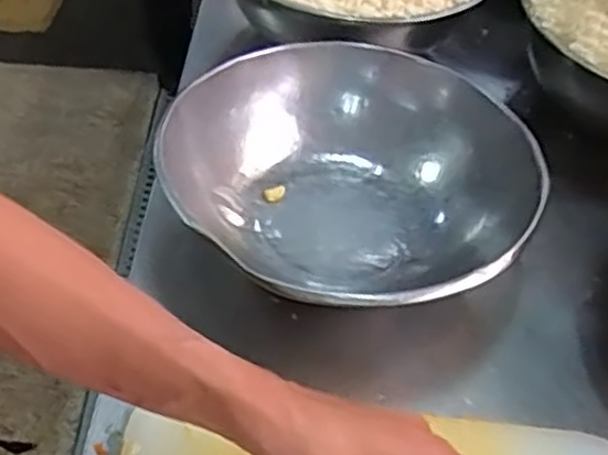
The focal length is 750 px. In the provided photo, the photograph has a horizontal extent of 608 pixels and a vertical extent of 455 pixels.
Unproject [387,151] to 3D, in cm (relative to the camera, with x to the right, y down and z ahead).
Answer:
(7.7, -7.3, 73.4)

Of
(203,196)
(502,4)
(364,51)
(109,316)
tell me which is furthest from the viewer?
(502,4)

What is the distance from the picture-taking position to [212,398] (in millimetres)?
377

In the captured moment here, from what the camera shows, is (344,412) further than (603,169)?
No

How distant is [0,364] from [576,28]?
1288 millimetres

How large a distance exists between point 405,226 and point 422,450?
1.085ft

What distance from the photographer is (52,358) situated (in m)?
0.383

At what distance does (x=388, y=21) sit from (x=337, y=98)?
0.103 metres

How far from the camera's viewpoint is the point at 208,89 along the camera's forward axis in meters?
0.703

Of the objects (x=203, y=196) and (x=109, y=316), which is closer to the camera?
(x=109, y=316)

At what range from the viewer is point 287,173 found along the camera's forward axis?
738mm

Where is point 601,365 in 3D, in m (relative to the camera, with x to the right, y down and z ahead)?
(0.232, 0.109, 0.632)

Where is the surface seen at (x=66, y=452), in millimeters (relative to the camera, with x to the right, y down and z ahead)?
(-481, 455, 1459)

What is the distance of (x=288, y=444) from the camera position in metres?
0.376

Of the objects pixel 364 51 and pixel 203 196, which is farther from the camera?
pixel 364 51

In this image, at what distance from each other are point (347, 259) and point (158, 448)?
0.836 ft

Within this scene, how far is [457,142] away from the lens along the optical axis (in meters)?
0.698

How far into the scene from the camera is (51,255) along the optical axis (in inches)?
15.42

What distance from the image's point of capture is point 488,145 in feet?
2.242

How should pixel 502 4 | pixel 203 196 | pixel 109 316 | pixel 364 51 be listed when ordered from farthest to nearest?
pixel 502 4, pixel 364 51, pixel 203 196, pixel 109 316

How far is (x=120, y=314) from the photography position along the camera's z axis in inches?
15.23

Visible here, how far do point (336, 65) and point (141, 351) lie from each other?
44.9cm

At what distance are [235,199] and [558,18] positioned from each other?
1.202 ft
